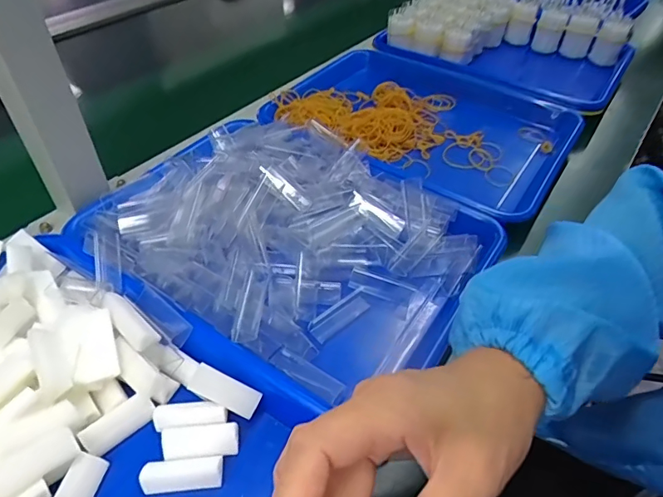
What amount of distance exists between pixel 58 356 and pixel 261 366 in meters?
0.128

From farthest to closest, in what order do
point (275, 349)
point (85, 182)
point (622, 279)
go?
point (85, 182)
point (275, 349)
point (622, 279)

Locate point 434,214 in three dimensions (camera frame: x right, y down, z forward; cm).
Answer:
(9.4, -3.1, 43.1)

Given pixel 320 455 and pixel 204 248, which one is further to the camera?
pixel 204 248

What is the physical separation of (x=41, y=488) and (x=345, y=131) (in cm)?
42.0

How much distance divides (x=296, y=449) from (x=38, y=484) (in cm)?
18.2

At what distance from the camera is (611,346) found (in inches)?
9.44

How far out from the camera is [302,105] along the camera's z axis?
55.8 centimetres

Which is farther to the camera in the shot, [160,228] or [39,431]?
[160,228]

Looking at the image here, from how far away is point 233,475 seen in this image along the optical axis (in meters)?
0.292

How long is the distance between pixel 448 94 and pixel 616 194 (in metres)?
0.346

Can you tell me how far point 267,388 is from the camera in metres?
0.311

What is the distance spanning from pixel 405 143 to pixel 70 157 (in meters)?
0.338

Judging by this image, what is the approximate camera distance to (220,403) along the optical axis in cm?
30.6

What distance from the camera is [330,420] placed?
0.183m

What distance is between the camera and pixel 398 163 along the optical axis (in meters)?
0.527

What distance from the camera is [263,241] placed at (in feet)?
1.290

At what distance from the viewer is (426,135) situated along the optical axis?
0.557 meters

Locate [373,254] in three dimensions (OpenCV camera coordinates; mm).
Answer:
(35, 5, 396)

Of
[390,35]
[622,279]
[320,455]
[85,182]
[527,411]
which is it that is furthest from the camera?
[390,35]

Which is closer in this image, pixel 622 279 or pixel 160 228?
pixel 622 279

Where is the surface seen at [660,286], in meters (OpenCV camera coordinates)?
(0.191, 0.022, 0.274)

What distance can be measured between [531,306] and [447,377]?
6.3cm
